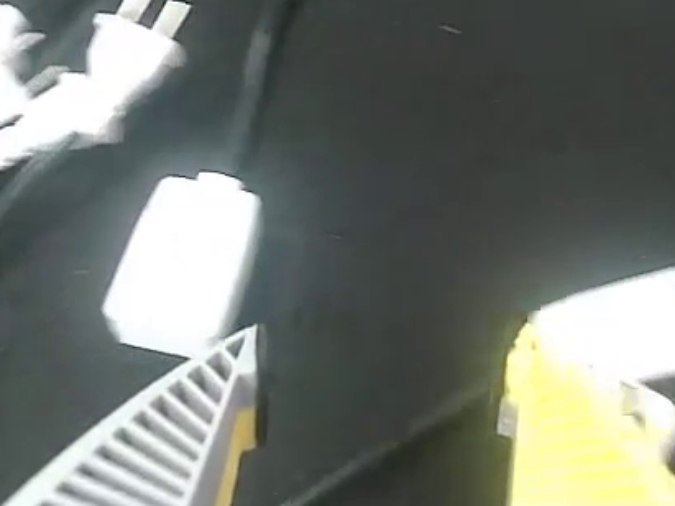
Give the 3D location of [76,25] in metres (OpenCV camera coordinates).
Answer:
(-0.092, -0.080, 0.261)

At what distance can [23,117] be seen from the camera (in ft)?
0.751

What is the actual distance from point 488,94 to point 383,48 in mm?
42

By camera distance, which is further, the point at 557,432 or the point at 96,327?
the point at 96,327

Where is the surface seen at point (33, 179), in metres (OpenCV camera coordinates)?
(-0.090, -0.022, 0.220)

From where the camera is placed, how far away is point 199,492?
0.295 feet

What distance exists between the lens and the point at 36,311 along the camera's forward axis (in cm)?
21.6

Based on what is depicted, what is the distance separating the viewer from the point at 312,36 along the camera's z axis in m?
0.270

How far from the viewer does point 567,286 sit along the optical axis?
23.1cm

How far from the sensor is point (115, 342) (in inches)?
8.42

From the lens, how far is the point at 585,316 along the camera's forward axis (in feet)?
0.684

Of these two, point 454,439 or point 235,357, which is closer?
point 235,357

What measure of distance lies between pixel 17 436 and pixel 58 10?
15.0 cm

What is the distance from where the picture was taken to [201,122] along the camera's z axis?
0.249 meters

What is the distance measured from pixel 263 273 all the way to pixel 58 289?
60mm

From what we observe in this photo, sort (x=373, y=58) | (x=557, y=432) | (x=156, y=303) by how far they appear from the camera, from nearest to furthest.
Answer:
1. (x=557, y=432)
2. (x=156, y=303)
3. (x=373, y=58)

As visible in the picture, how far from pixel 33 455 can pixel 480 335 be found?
127mm

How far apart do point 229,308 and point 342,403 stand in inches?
1.63

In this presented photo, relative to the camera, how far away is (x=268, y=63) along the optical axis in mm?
263

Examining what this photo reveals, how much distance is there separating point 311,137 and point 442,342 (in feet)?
0.269

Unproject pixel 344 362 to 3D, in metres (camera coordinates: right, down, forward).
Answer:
(0.002, 0.031, 0.216)

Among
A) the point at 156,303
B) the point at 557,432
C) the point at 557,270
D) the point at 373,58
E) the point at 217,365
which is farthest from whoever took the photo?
the point at 373,58

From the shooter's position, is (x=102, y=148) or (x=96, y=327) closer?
(x=96, y=327)
